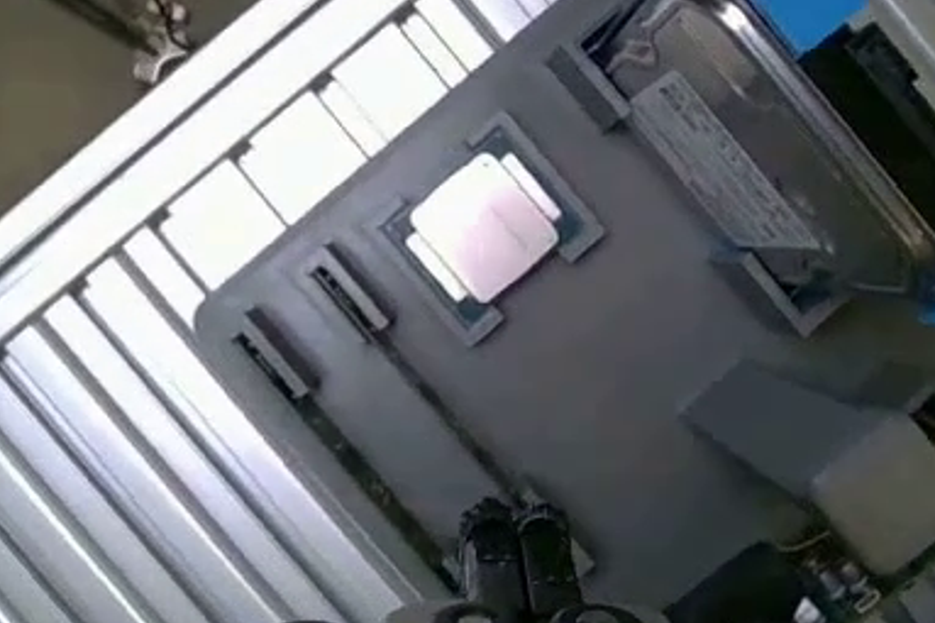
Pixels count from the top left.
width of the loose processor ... 4 cm.
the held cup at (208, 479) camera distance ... Not in the image.
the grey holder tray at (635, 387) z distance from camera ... 35 cm.
